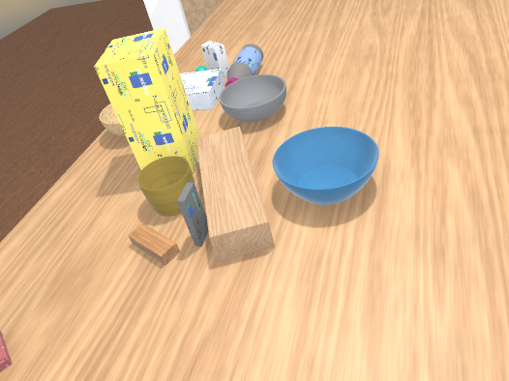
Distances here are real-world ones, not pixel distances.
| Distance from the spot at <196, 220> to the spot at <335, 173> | 19.9 cm |
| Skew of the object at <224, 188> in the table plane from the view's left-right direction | 80° |
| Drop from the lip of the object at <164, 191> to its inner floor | 4.9 cm |
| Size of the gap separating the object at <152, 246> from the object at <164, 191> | 3.0 cm |
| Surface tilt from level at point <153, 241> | 0° |
